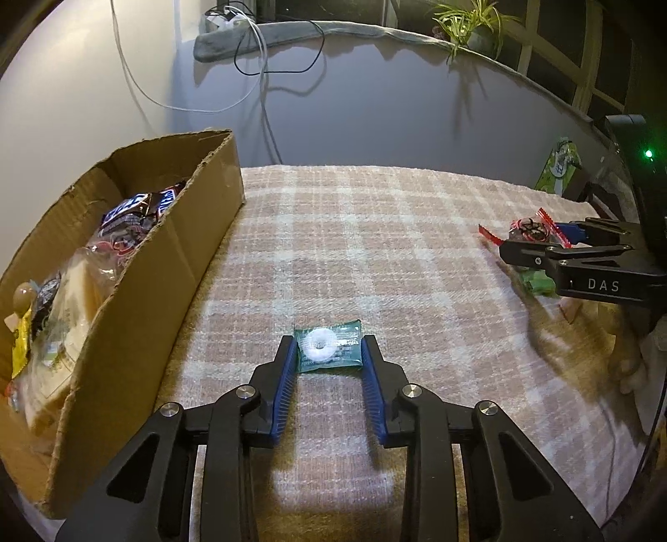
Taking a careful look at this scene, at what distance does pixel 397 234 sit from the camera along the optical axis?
0.184 metres

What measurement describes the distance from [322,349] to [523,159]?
0.928 m

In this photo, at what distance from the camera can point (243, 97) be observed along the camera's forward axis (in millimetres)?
472

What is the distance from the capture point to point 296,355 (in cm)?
11.7

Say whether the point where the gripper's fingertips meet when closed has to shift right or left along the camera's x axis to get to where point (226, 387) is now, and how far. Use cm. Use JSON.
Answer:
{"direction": "left", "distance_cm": 5.0}

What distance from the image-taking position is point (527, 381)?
113 mm

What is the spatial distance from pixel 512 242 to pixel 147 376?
0.789 ft

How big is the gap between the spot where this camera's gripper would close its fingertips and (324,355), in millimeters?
11

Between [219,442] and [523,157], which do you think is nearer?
[219,442]

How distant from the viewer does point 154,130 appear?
35.2 cm

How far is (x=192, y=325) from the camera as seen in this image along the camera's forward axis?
0.131 meters

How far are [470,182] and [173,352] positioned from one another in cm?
32.0

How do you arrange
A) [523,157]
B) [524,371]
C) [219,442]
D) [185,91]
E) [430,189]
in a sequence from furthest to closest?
[523,157]
[185,91]
[430,189]
[524,371]
[219,442]

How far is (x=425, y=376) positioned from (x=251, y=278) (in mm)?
115

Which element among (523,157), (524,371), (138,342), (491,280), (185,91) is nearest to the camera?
(138,342)

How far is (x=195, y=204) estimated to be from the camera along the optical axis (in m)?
0.122

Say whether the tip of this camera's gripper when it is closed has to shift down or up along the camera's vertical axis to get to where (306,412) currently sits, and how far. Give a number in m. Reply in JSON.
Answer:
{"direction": "down", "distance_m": 0.028}

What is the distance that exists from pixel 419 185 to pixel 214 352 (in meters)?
0.227

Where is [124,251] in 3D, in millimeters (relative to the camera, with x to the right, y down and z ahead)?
(-114, -14, 109)

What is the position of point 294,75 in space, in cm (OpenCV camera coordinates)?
(-7.8, -45.5, 44.7)

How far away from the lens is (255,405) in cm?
7.3

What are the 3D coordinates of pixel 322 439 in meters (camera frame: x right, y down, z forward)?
(-0.003, 0.073, 0.099)

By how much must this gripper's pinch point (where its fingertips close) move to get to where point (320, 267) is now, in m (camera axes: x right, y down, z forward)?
(-0.005, -0.040, 0.031)

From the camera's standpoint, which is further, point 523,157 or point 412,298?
point 523,157

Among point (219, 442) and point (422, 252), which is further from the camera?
point (422, 252)

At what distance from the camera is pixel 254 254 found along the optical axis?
0.543 feet

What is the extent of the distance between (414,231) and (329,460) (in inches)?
6.47
